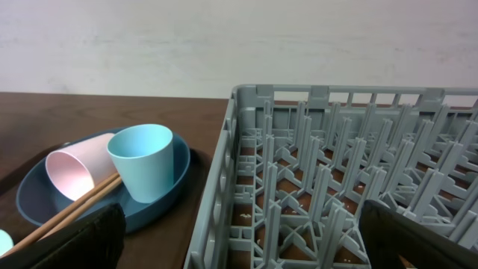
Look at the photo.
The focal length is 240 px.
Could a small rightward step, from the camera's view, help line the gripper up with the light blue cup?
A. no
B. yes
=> A
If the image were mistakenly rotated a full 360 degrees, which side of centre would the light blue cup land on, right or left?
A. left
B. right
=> A
